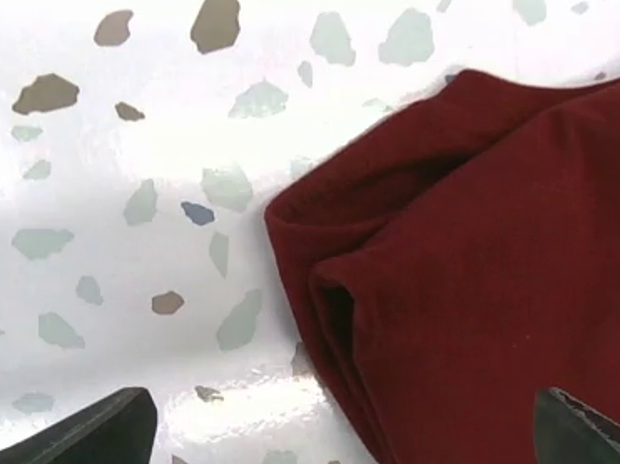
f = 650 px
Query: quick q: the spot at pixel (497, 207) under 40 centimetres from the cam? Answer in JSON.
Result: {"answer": true}
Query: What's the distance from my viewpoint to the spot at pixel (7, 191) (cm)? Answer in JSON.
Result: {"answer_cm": 21.0}
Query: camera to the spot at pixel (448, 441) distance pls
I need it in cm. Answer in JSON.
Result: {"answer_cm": 21.1}
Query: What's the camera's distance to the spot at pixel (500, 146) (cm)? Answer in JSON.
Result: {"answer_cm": 22.3}
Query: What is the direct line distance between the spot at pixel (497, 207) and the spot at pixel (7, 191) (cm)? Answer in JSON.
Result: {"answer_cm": 15.6}
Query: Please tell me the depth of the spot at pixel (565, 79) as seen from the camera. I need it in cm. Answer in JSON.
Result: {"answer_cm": 25.5}
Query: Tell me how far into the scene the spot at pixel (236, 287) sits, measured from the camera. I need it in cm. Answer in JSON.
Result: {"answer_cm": 22.7}
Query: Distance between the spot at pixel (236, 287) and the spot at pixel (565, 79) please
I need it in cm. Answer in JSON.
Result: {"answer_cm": 15.2}
